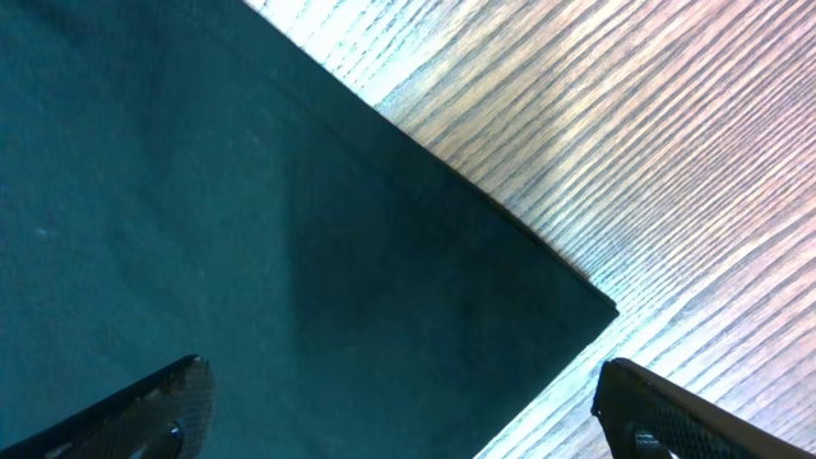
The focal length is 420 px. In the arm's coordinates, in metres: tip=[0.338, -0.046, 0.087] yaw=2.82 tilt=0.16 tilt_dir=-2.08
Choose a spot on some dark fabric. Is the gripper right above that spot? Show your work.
Dark fabric: at (239, 228)
Where the gripper would land: (399, 249)
Error right in the picture: about -0.071 m
Error up in the picture: about 0.009 m
Picture right, in the arm's axes = (cos(yaw), sin(yaw)) = (cos(2.82), sin(2.82)) = (-0.949, 0.316)
Picture up, in the arm's axes = (-sin(yaw), cos(yaw)) = (-0.316, -0.949)
Move = error right * picture right + error up * picture up = -0.071 * (-0.949, 0.316) + 0.009 * (-0.316, -0.949) = (0.065, -0.031) m
New position = tip + move = (0.338, -0.046) + (0.065, -0.031) = (0.403, -0.077) m
Distance to move = sqrt(0.065^2 + (-0.031)^2) = 0.072 m
Lined up (within 0.02 m)? 0.072 >= 0.02, so no
